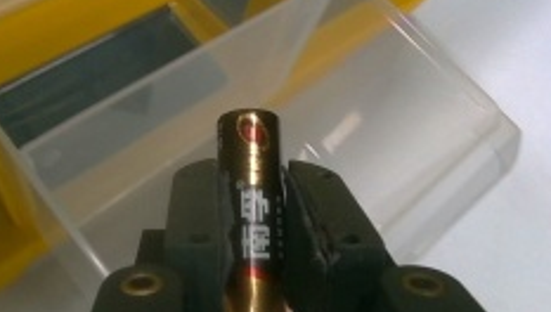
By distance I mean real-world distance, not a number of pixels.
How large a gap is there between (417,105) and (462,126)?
2.7 cm

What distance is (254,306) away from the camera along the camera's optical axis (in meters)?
0.087

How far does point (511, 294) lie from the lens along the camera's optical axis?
25.5 cm

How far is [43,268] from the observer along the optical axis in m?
0.193

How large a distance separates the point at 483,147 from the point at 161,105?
9.3cm

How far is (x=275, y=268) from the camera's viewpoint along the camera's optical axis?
8.9cm

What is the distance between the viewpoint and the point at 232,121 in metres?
0.102

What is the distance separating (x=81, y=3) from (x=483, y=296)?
0.716ft

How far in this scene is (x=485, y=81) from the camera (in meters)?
0.316

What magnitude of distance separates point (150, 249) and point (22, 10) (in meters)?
0.063

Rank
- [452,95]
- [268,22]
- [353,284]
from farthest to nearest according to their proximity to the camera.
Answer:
[452,95] → [268,22] → [353,284]

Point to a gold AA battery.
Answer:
[251,232]

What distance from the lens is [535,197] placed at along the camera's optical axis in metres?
0.286

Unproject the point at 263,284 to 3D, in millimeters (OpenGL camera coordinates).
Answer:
(-2, -22, -88)

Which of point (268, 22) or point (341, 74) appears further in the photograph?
point (341, 74)

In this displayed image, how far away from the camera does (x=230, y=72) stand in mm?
173

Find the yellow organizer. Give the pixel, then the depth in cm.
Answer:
(93,1), 11.7 cm

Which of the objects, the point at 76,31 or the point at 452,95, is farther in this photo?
the point at 452,95

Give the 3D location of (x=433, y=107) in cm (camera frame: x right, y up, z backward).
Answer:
(8.4, 2.6, -29.4)
